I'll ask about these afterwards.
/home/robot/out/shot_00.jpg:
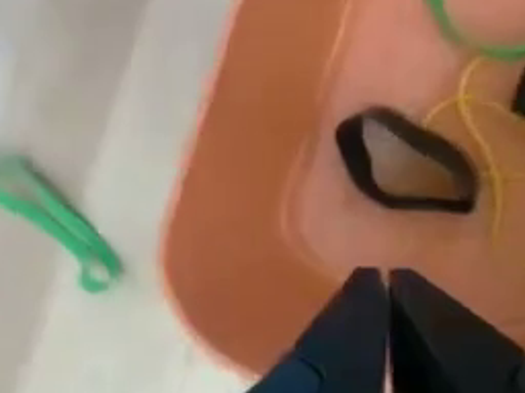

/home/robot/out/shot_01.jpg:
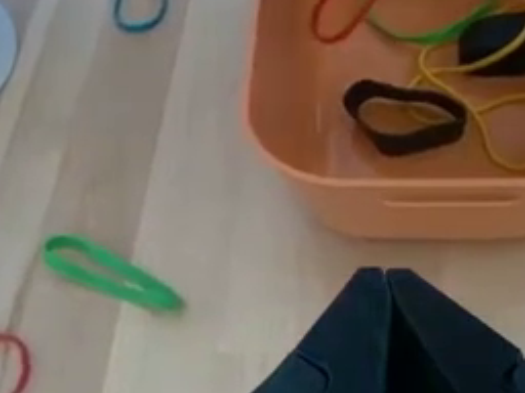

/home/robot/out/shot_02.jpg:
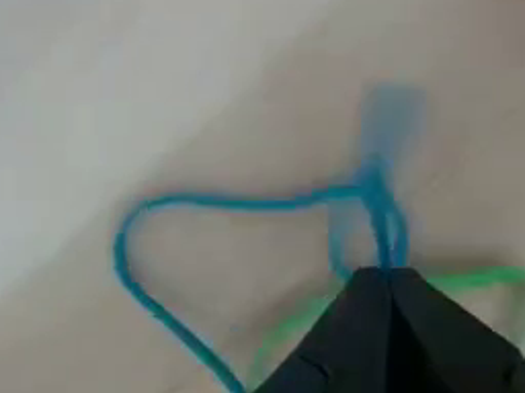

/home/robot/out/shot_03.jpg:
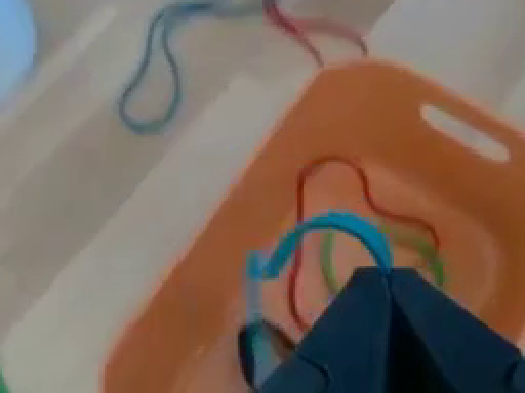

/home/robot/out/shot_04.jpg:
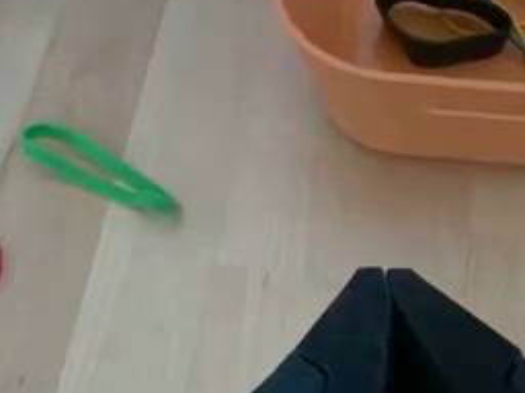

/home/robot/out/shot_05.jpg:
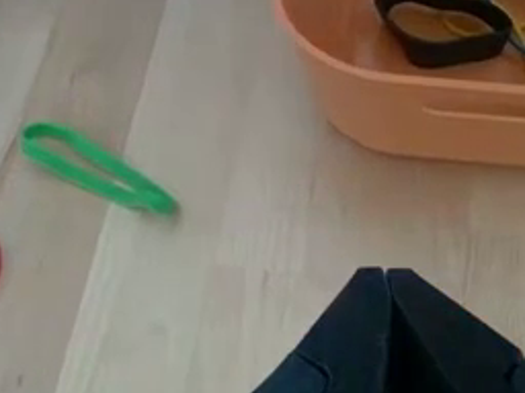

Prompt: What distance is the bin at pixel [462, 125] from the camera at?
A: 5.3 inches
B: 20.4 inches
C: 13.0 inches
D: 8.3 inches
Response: D

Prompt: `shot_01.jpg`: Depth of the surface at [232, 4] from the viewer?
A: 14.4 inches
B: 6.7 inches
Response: A

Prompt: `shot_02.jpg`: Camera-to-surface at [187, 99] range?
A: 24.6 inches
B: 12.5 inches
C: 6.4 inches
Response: C

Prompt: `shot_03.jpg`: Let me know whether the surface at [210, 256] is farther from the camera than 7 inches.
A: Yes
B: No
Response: A

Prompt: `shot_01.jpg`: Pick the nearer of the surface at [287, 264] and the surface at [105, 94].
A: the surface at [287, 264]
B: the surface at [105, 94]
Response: A

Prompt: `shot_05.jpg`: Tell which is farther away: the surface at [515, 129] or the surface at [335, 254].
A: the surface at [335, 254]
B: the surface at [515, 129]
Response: A

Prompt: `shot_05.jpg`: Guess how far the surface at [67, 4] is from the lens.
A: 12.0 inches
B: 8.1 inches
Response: A

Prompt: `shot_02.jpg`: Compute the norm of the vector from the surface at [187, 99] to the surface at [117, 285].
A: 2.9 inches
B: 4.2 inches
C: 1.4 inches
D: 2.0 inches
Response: D

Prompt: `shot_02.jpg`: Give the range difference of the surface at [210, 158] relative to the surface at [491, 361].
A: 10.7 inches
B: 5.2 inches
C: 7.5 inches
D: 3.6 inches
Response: D

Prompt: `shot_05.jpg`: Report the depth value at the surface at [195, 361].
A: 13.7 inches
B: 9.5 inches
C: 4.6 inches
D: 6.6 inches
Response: B

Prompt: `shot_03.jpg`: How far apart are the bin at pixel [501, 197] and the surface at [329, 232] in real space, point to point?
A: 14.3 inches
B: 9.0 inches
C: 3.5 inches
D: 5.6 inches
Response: C

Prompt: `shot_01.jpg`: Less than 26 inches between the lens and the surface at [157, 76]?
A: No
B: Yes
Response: B

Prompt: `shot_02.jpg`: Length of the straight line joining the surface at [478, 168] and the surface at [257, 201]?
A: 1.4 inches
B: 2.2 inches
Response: B

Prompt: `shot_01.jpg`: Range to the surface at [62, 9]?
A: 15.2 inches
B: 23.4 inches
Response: A

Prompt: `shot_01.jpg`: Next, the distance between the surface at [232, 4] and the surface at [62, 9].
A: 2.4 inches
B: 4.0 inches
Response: B

